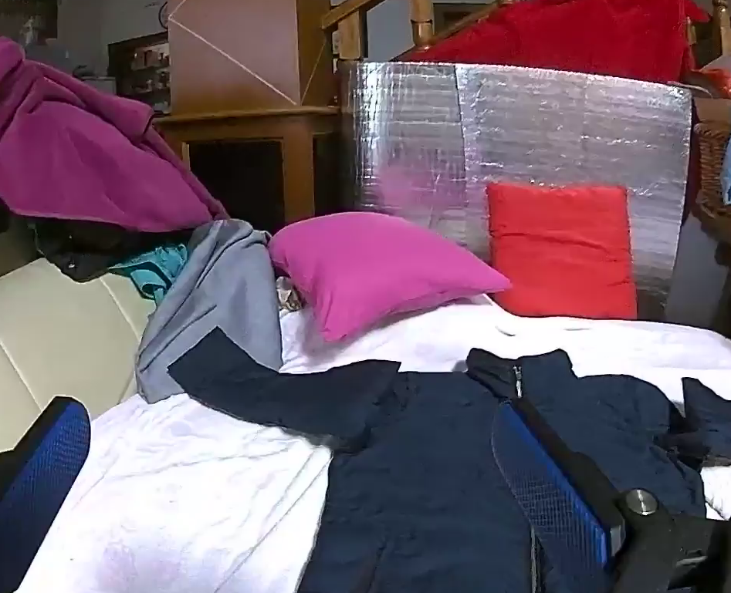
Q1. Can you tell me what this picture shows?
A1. A dark navy jacket is spread out on a white cover between two blue-padded gripper fingers, with cushions, draped fabrics, a shiny foil panel and wooden furniture behind it.

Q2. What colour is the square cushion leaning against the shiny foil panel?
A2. The square cushion is red.

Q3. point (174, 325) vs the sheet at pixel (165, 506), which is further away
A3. point (174, 325)

